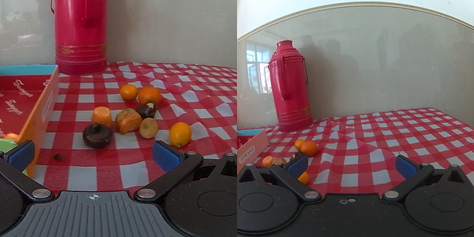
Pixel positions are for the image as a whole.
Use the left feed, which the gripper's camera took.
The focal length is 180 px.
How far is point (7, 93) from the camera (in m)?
0.360
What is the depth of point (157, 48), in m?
0.598
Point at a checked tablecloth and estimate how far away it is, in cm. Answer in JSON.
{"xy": [202, 86], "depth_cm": 40.8}
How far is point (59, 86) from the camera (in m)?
0.403
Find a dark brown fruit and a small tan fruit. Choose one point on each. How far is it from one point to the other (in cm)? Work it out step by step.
Dark brown fruit: pixel (97, 135), depth ≈ 21.6 cm
Small tan fruit: pixel (148, 127), depth ≈ 22.8 cm
Gap in the image plane ≈ 6.8 cm
Depth gap = 22.8 − 21.6 = 1.2 cm
Straight-line distance = √(gap in the image plane² + depth gap²) = √(6.8² + 1.2²) = 6.9 cm
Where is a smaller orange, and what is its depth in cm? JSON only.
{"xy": [128, 92], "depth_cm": 32.9}
